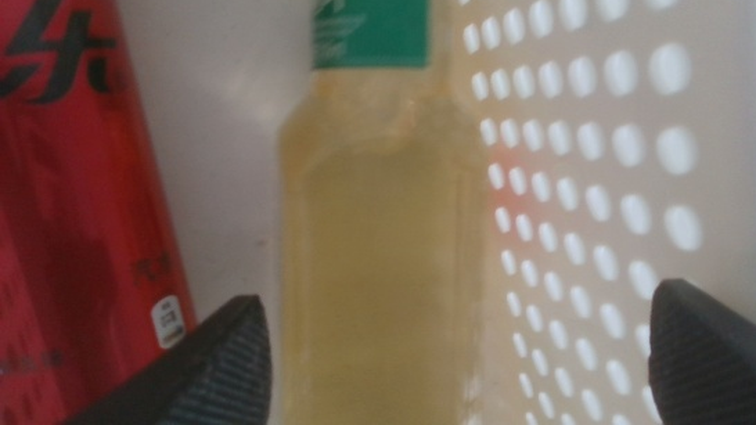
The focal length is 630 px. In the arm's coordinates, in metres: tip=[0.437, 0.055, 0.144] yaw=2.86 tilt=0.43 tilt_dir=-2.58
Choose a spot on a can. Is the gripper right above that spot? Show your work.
Can: pixel (69, 176)
Spot straight below the gripper: (421, 299)
Gap right in the picture ≈ -0.078 m
Gap up in the picture ≈ 0.034 m
Picture right, in the arm's axes = (cos(yaw), sin(yaw)) = (cos(2.86), sin(2.86)) = (-0.961, 0.278)
Picture up, in the arm's axes = (-sin(yaw), cos(yaw)) = (-0.278, -0.961)
Move = gap right · picture right + gap up · picture up = -0.078 · (-0.961, 0.278) + 0.034 · (-0.278, -0.961) = (0.066, -0.054) m
Target = tip + move = (0.437, 0.055) + (0.066, -0.054) = (0.503, 0.001) m
Distance to move = √(0.066² + (-0.054)²) = 0.085 m
Lined up (within 0.02 m)? 0.085 ≥ 0.02, so no
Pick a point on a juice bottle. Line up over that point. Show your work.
Juice bottle: pixel (375, 205)
Spot straight below the gripper: (421, 299)
Gap right in the picture ≈ -0.010 m
Gap up in the picture ≈ 0.024 m
Picture right, in the arm's axes = (cos(yaw), sin(yaw)) = (cos(2.86), sin(2.86)) = (-0.961, 0.278)
Picture up, in the arm's axes = (-sin(yaw), cos(yaw)) = (-0.278, -0.961)
Move = gap right · picture right + gap up · picture up = -0.010 · (-0.961, 0.278) + 0.024 · (-0.278, -0.961) = (0.003, -0.026) m
Target = tip + move = (0.437, 0.055) + (0.003, -0.026) = (0.440, 0.029) m
Distance to move = √(0.003² + (-0.026)²) = 0.026 m
Lined up to begin with (within 0.02 m)? 0.026 ≥ 0.02, so no
